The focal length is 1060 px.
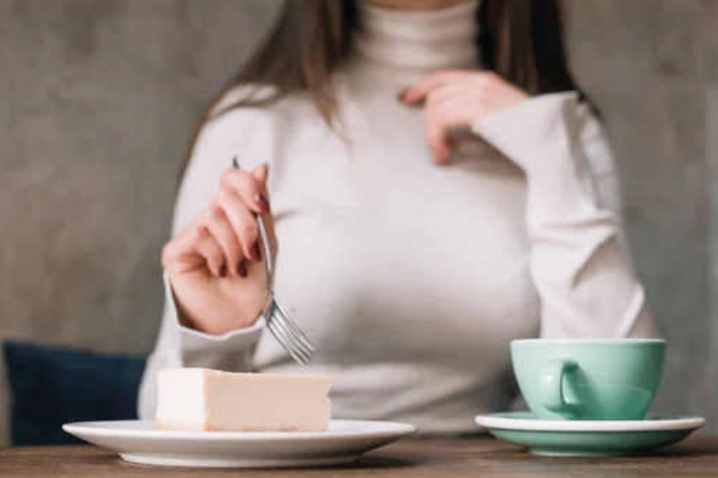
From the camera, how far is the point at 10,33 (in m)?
1.66

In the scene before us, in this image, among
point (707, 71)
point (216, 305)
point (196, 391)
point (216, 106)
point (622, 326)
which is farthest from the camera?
point (707, 71)

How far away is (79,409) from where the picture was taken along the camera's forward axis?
4.75ft

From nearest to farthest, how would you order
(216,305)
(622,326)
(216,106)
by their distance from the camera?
(216,305)
(622,326)
(216,106)

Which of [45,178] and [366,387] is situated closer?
[366,387]

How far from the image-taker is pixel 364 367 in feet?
4.41

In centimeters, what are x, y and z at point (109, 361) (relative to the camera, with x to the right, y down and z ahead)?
(-35, 17, 151)

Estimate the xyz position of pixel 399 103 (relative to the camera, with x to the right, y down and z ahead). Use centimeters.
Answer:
(6, -19, 150)

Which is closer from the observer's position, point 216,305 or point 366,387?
point 216,305

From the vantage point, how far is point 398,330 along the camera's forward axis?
134 centimetres

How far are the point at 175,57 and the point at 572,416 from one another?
1.14 m

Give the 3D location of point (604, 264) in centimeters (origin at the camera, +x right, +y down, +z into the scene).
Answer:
(31, 3, 132)

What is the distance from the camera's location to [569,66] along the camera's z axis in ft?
6.05

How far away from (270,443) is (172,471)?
63 millimetres

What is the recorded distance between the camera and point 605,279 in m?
1.31

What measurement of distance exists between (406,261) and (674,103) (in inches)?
33.0

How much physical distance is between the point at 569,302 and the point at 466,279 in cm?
14

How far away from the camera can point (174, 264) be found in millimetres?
961

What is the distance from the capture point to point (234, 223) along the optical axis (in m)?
0.85

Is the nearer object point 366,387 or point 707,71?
point 366,387

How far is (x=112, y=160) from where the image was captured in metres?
1.68

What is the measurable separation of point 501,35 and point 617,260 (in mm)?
447

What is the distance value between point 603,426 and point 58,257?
113cm
